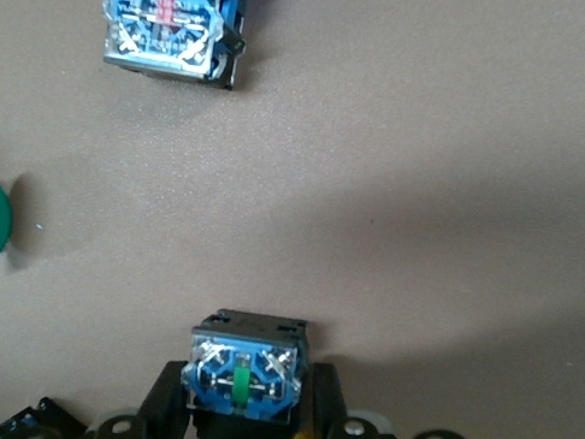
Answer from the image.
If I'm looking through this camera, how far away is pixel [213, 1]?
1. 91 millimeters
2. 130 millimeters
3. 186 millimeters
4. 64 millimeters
2. 130 millimeters
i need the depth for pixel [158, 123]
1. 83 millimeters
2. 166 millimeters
2. 166 millimeters
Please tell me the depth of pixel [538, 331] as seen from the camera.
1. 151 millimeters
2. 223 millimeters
1. 151 millimeters
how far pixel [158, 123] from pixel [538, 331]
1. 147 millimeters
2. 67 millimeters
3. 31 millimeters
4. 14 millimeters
1. 147 millimeters
